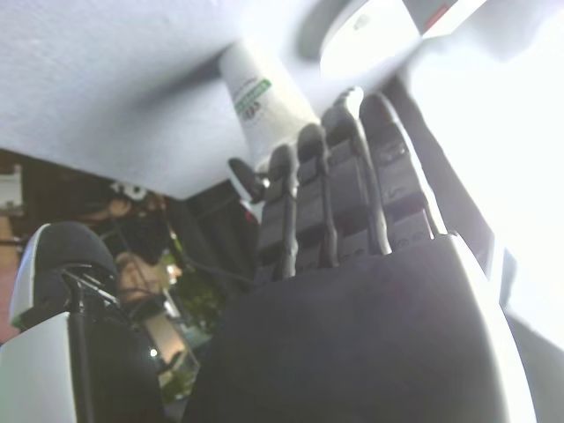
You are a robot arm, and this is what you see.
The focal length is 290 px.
Pixel x=155, y=132 is how far from the camera in cm? Digits only.
40.2
Quick sanity check: pixel x=82, y=139 more than 76 cm out from the camera?
No
How much distance separates the camera from pixel x=122, y=178 in cm? Digits only.
49.0
Is pixel x=453, y=184 nearer to the point the photo was taken from than pixel x=63, y=67?
No
At what distance from the camera does pixel x=152, y=85 appear in cm? Digits only.
30.8
